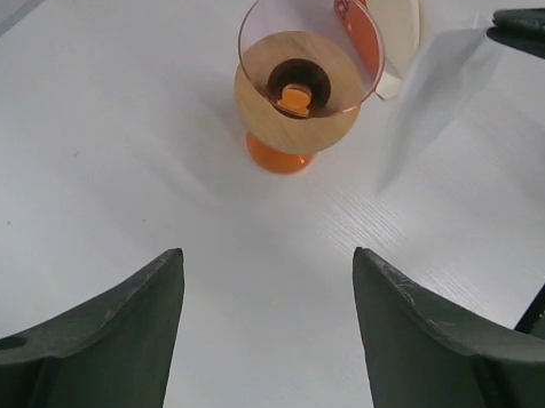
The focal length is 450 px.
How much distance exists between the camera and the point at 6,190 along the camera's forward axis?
506 mm

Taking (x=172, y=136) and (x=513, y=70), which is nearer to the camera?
(x=172, y=136)

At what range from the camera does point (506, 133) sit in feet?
1.894

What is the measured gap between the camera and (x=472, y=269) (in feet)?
1.758

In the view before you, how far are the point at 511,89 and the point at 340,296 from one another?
14.23 inches

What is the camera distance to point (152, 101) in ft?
1.783

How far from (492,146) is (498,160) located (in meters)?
0.019

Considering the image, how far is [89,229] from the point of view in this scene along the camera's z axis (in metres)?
0.505

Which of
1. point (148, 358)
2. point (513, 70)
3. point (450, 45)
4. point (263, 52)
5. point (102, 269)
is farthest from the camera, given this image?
point (513, 70)

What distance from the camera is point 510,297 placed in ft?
1.748

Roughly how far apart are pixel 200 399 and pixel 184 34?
1.428ft

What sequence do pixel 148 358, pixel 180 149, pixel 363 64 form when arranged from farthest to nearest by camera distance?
pixel 180 149
pixel 363 64
pixel 148 358

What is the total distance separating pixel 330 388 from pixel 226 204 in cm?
23.8

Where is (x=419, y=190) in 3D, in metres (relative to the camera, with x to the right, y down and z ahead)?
(0.181, -0.017, 0.550)

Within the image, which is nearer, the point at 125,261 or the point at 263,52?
the point at 263,52

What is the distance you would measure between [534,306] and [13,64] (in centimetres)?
69.6

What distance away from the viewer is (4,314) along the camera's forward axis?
18.79 inches

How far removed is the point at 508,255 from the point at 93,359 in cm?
56.8

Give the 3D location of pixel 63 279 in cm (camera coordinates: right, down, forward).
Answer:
(-23.0, 8.3, 49.1)

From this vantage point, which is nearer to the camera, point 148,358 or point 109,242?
point 148,358

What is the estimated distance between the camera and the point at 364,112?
56.5 centimetres

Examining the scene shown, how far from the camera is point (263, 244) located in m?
0.519

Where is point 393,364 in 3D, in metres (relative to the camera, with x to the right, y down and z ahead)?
(0.028, 0.037, 0.104)
